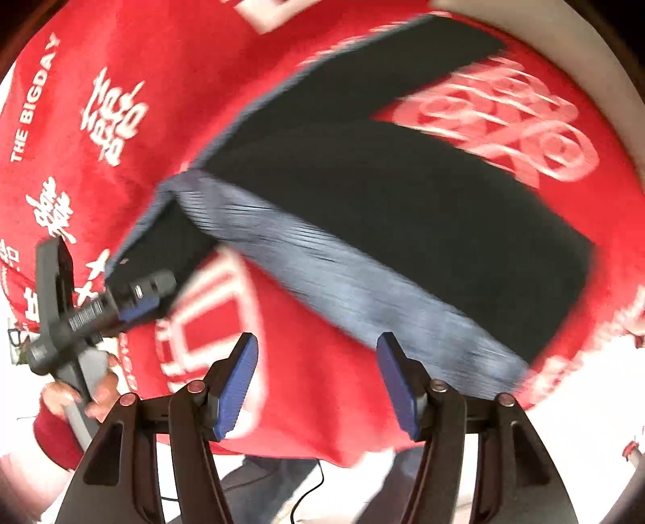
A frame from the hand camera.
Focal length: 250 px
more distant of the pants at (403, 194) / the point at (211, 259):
point at (211, 259)
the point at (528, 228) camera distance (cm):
13
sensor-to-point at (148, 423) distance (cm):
6
